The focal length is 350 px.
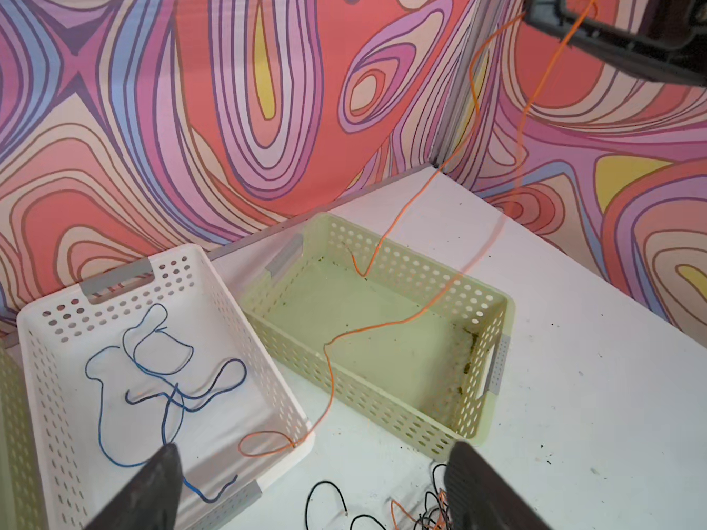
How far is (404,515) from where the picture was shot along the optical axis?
1.218 ft

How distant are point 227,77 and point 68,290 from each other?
0.320 m

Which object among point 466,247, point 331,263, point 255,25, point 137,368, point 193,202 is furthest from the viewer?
point 466,247

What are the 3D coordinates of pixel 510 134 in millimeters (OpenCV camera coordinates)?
(313, -248, 759)

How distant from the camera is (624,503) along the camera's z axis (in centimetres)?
42.2

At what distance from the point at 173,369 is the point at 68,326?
13.5cm

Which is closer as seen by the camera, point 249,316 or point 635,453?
point 249,316

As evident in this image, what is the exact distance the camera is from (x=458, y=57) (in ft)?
2.424

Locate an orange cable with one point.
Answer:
(397, 220)

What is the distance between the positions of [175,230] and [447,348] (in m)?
0.439

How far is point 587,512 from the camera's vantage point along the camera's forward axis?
409 mm

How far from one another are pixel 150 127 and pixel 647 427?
722mm

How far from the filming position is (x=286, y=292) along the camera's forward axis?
0.514 m

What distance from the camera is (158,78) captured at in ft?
1.313

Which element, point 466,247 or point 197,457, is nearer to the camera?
point 197,457

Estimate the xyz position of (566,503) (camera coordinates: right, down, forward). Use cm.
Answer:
(22.6, 24.1, 41.0)

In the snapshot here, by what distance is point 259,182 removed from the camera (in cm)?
58.5

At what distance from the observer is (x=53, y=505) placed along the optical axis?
25.1 cm
